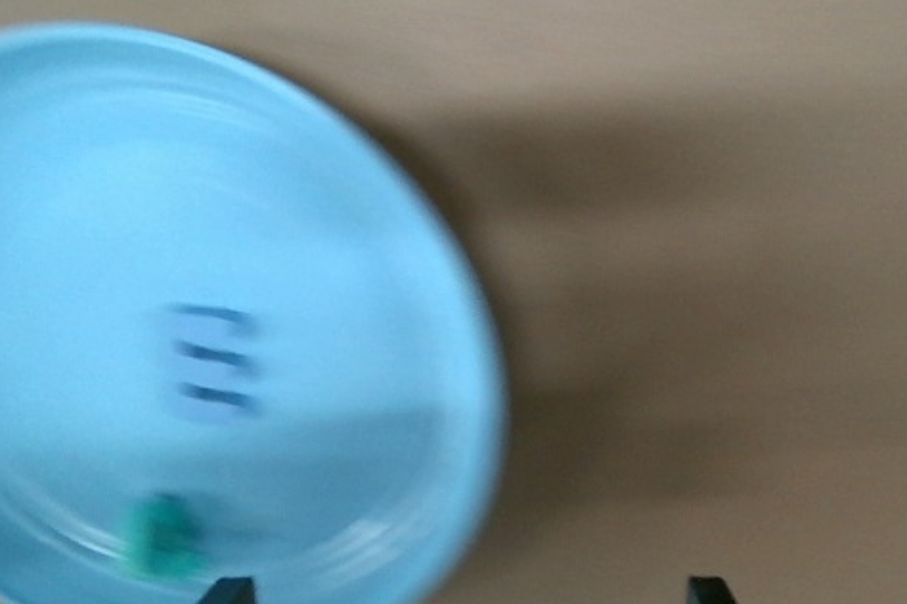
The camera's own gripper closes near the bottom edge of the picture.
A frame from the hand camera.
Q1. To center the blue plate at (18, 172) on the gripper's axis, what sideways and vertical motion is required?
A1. left by 12.8cm, up by 9.7cm

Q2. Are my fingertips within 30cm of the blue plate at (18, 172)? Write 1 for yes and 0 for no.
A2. 1

